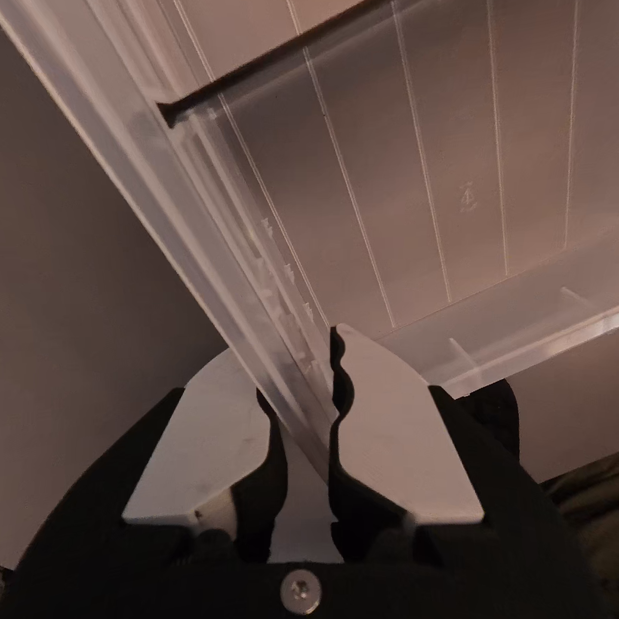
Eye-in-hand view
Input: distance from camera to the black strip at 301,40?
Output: Maybe 13.1 cm.
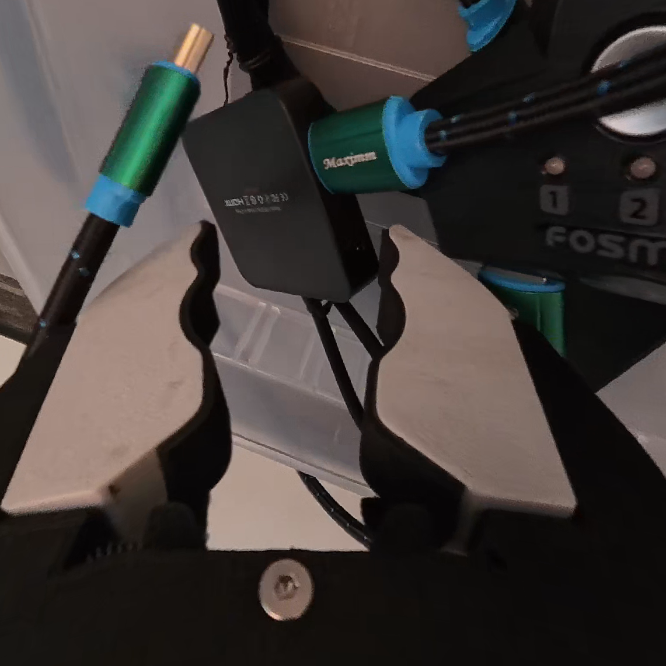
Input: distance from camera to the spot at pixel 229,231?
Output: Maybe 14.6 cm.
